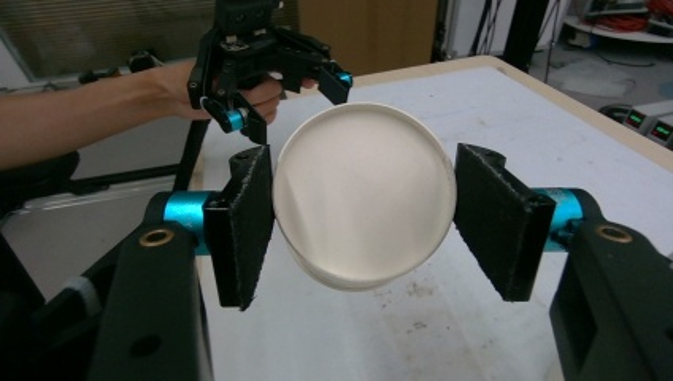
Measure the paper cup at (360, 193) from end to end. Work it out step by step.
Real size ≈ 5.4 cm
Endpoints: (283, 233), (444, 152)
Size in the image = √((444 - 283)² + (233 - 152)²) = 180 px
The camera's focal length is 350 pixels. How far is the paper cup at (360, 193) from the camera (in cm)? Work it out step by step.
Depth = focal length × real size / size in the image = 350 × 5.4 / 180 = 10.5 cm
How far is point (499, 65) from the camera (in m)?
0.668
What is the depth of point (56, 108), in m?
0.355
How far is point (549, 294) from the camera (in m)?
0.272
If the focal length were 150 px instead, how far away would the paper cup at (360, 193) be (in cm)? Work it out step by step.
Depth = focal length × real size / size in the image = 150 × 5.4 / 180 = 4.5 cm
